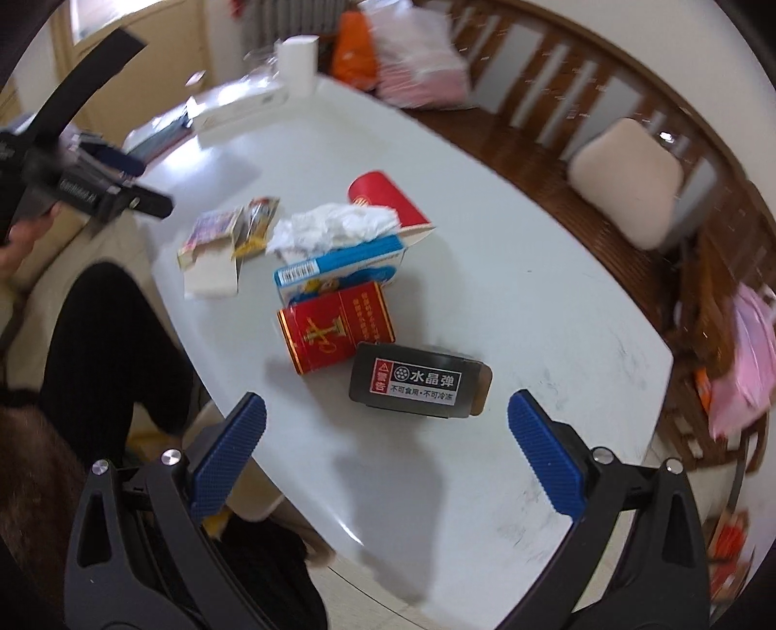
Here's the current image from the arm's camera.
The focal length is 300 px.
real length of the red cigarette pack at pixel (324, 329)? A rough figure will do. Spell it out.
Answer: nine centimetres
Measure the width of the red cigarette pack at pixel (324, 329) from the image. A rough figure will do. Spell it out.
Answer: five centimetres
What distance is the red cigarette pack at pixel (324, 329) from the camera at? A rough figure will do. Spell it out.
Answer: twenty-three centimetres
